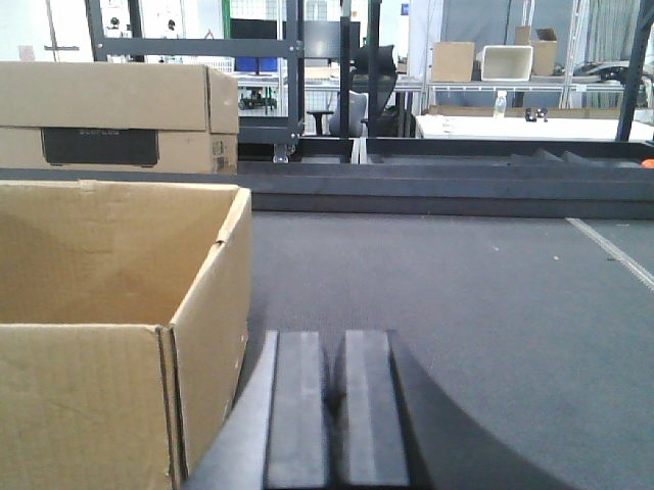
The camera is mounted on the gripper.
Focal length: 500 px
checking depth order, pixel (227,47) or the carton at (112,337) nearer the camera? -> The carton at (112,337)
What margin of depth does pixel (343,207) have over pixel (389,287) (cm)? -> About 30.7 cm
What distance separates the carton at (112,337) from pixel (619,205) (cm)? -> About 103.3 cm
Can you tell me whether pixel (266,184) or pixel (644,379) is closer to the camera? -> Pixel (644,379)
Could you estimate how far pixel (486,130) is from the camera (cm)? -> About 231.3 cm
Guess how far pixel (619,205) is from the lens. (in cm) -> About 102.0 cm
